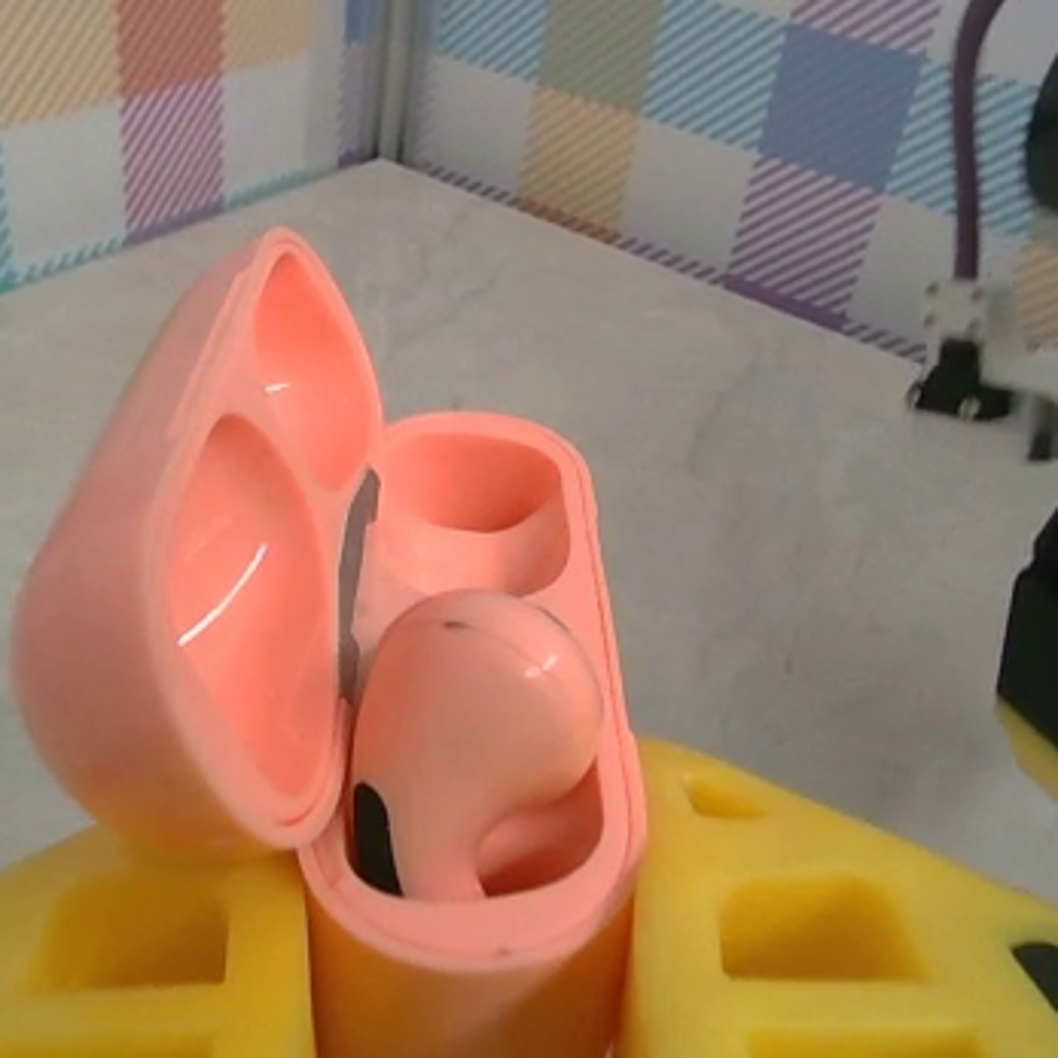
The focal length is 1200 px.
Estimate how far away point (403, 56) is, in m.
0.909
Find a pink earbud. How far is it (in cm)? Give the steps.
Location: (480, 724)
Opposite edges: (355, 745), (596, 745)
Size in pixels = 596 - 355 = 241 px
Physical size: about 1.4 cm
Depth = focal length * physical size / size in pixels = 1200 * 1.4 / 241 = 7.0 cm
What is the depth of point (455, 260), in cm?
77.2
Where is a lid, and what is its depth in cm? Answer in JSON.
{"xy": [175, 486], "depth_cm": 6.5}
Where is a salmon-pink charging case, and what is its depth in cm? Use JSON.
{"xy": [486, 974], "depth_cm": 6.2}
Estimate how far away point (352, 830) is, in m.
0.070
